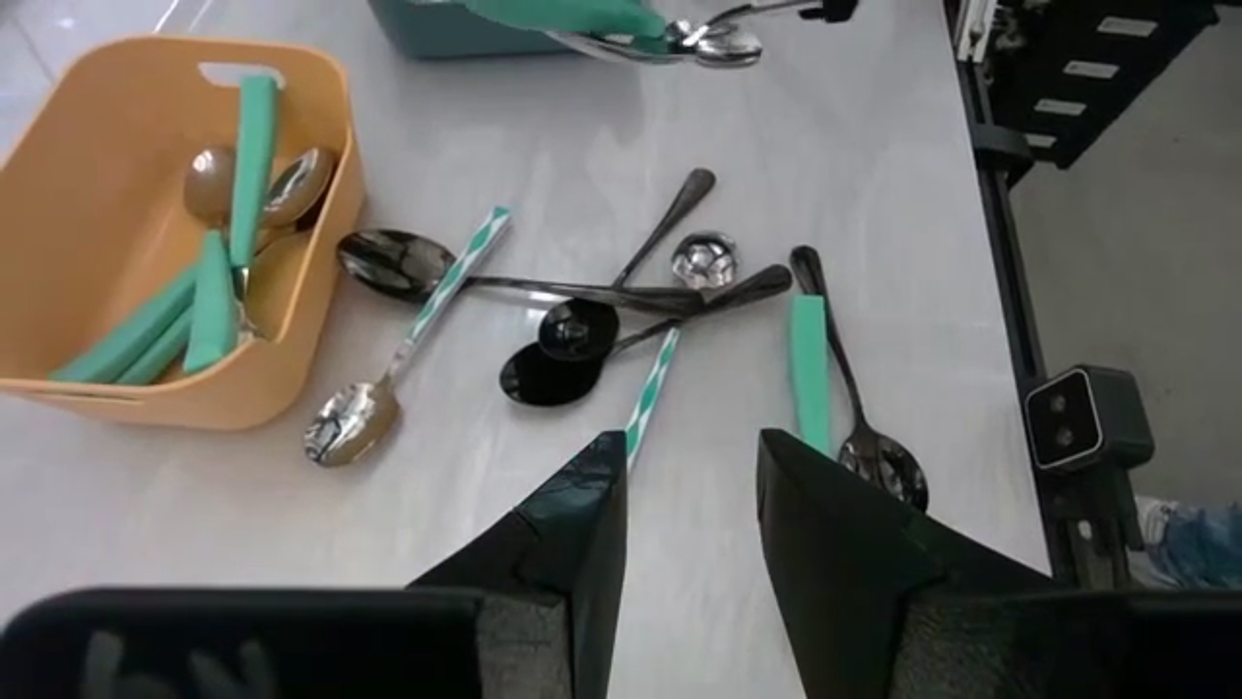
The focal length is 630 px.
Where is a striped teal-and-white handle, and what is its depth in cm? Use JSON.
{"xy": [493, 226], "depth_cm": 37.0}
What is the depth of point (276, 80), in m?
0.36
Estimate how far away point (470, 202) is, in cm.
39.1
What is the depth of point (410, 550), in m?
0.29
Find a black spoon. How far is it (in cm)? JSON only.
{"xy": [874, 455], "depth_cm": 31.1}
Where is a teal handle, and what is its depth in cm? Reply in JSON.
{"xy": [105, 360], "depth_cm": 30.3}
